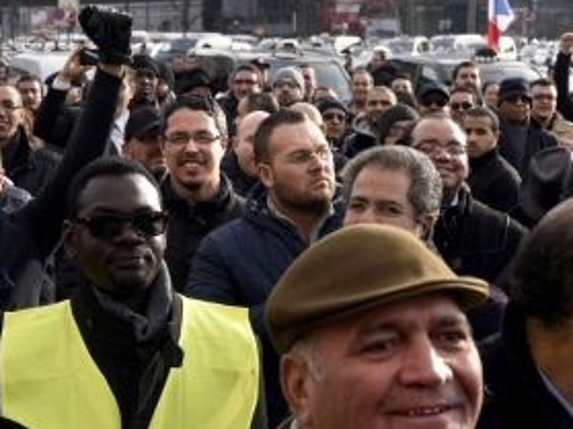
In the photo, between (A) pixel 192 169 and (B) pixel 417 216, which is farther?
(A) pixel 192 169

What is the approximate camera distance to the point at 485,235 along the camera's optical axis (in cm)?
590

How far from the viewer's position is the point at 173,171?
646 cm

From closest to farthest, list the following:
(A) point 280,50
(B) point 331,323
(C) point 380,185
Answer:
(B) point 331,323
(C) point 380,185
(A) point 280,50

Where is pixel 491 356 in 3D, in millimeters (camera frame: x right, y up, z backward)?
(492, -341, -3292)

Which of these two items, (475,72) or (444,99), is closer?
(444,99)

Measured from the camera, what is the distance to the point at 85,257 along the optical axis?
13.0 ft

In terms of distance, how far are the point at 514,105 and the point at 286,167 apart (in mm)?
6214

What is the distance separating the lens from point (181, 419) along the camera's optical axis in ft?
12.1

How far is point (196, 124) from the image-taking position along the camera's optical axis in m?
6.46

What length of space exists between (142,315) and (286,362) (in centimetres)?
155

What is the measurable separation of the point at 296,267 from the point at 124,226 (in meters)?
1.76

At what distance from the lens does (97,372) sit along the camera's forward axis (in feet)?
12.1

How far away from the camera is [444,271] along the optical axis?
2.26 meters

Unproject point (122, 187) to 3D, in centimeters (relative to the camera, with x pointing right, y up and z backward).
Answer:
(-50, 8, -407)

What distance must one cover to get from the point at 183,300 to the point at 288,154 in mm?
1598

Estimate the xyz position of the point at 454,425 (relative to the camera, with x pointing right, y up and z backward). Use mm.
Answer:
(274, -346, -2230)

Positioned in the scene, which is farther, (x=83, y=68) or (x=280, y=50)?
(x=280, y=50)

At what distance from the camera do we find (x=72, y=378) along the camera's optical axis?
12.1 feet

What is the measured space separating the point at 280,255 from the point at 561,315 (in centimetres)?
204

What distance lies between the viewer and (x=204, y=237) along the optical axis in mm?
5796

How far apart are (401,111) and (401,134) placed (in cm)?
99

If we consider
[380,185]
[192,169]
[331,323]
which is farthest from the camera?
[192,169]
